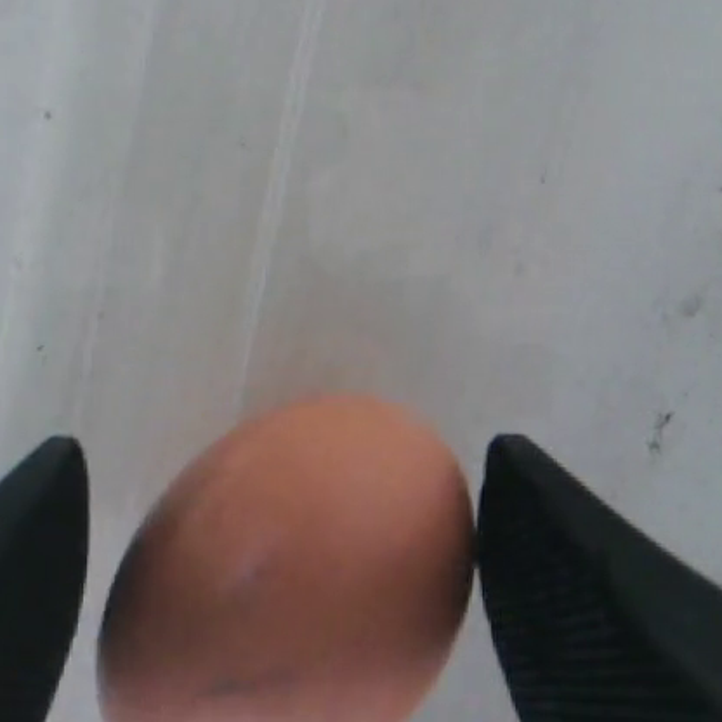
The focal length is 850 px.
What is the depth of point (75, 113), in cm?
13.4
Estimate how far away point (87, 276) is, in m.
0.136
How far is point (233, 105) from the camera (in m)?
0.135
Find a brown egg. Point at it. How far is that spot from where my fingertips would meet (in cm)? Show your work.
Where the fingertips would meet: at (288, 495), depth: about 12.0 cm
Brown egg: at (292, 584), depth: about 9.9 cm
Ahead = object depth - fingertip depth = 9.9 - 12.0 = -2.1 cm
Right of the fingertips: about 0.1 cm
Down from the fingertips: about 0.5 cm
Distance = sqrt(ahead^2 + right^2 + down^2) = sqrt((-2.1)^2 + 0.1^2 + 0.5^2) = 2.2 cm
